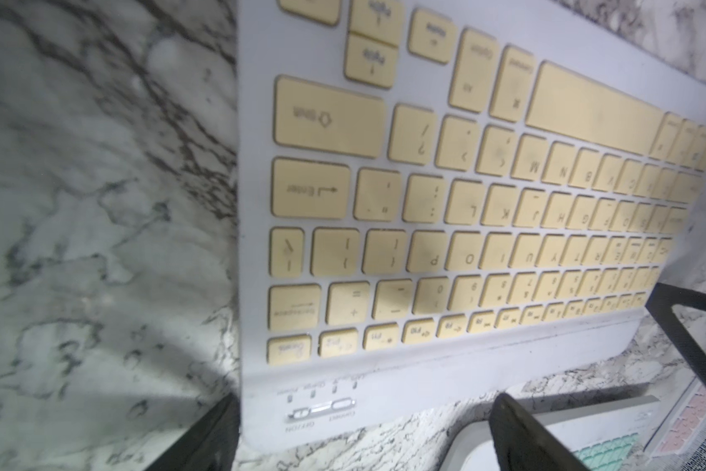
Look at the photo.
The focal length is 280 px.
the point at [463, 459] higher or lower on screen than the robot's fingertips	lower
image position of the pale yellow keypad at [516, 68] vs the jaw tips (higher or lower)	higher
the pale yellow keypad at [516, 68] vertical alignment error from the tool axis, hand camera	3.8 in up
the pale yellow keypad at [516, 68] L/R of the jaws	right
